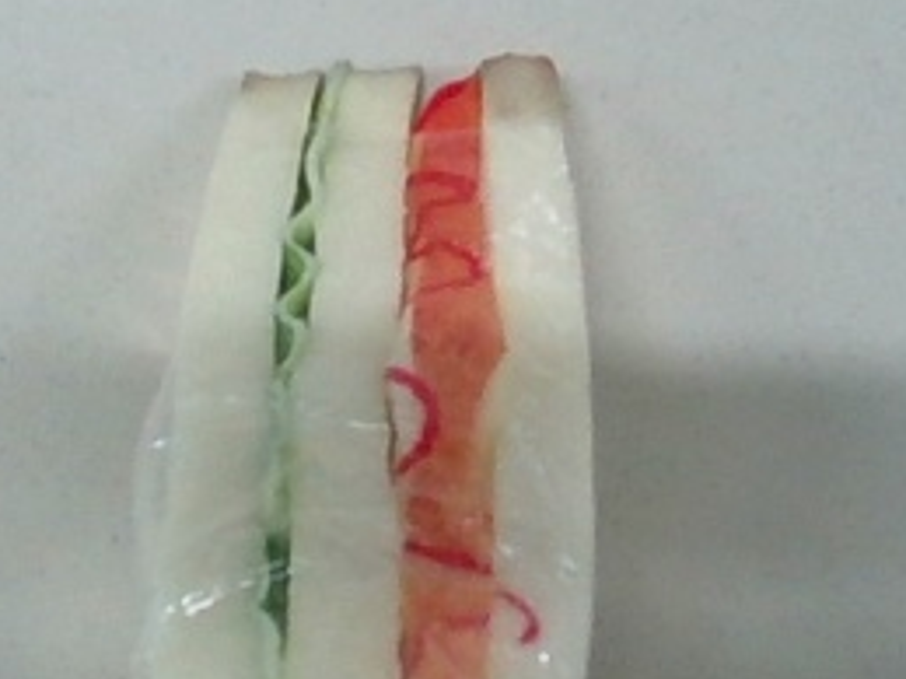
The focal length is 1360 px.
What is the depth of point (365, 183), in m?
0.165
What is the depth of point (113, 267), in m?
0.202
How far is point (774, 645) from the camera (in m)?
0.217
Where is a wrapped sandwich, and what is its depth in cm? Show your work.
Pixel: (365, 558)
Edges: (134, 652), (585, 657)
Apparent size = √((585 − 134)² + (657 − 652)²) = 451 px
Physical size ≈ 4.9 cm
Depth = focal length × physical size ÷ apparent size = 1360 × 4.9 ÷ 451 = 14.8 cm
